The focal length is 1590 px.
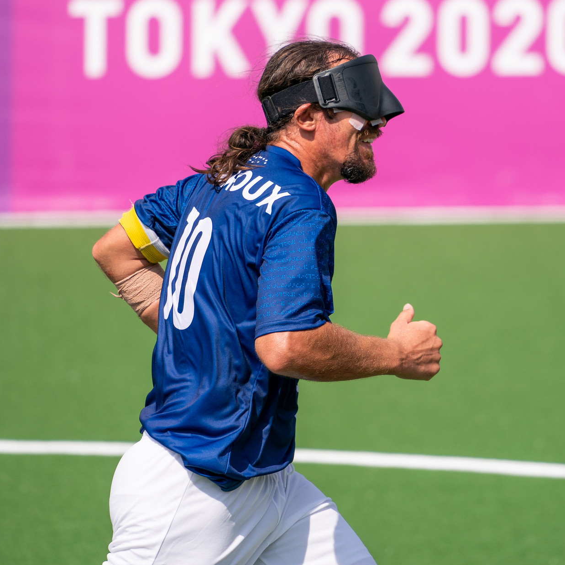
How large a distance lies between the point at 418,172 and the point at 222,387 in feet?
51.8

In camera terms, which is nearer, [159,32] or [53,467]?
[53,467]

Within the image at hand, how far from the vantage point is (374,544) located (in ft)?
28.6

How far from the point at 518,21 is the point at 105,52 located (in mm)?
5414

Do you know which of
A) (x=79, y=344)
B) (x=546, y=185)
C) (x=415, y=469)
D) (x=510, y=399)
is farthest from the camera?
(x=546, y=185)

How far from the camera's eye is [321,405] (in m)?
12.5

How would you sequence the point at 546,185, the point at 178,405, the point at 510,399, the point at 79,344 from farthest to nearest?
the point at 546,185 > the point at 79,344 > the point at 510,399 > the point at 178,405

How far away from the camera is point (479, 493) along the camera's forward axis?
386 inches

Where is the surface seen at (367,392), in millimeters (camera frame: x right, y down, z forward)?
(690, 898, 12984)

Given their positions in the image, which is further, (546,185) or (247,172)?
(546,185)

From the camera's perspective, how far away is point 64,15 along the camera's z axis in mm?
21003

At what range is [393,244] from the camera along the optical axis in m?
19.4

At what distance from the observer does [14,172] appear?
21178mm

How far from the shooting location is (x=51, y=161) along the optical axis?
21118 millimetres

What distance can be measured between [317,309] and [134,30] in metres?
17.0

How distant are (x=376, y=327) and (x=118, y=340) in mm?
2465

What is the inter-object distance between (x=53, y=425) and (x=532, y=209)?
9869 mm

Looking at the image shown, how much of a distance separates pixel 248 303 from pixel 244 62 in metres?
16.1

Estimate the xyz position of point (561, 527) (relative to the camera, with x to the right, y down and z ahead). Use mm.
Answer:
(1571, 1381, 8991)

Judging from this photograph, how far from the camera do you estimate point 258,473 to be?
4.94 meters

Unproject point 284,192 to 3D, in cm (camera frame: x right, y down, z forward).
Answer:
(0, -27, 474)

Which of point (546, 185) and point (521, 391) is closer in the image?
point (521, 391)

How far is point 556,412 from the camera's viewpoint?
12.1 metres
